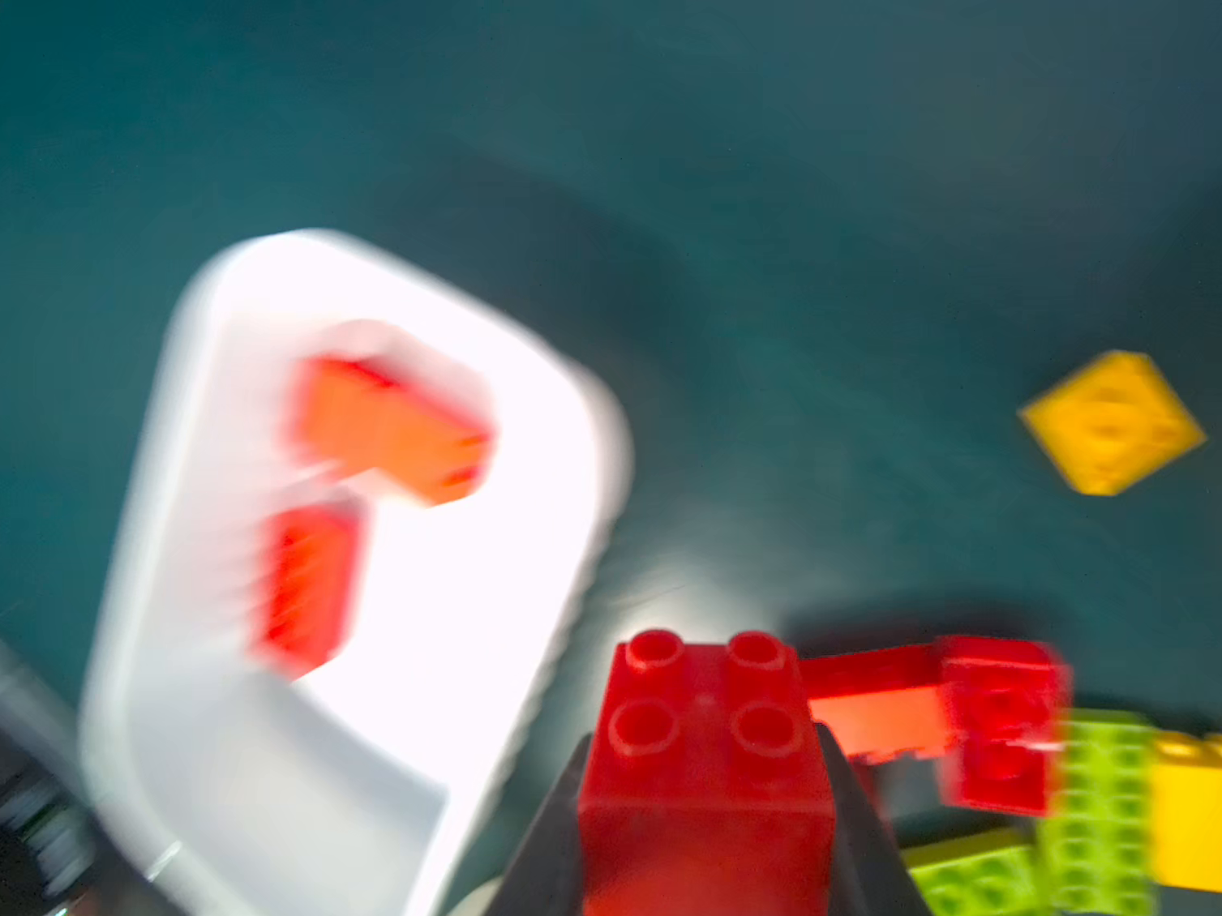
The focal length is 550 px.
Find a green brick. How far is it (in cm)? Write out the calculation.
Pixel: (1093, 836)
Opposite edges: (1095, 711), (1098, 912)
Span in pixels = √((1098 − 1095)² + (912 − 711)²) = 201 px
True span ≈ 6.6 cm
Depth = focal length × true span ÷ span in pixels = 550 × 6.6 ÷ 201 = 18.1 cm
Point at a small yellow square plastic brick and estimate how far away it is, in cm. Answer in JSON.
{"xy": [1109, 423], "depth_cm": 17.5}
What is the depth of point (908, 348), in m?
0.199
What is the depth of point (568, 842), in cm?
6.9
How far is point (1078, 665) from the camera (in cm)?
19.3
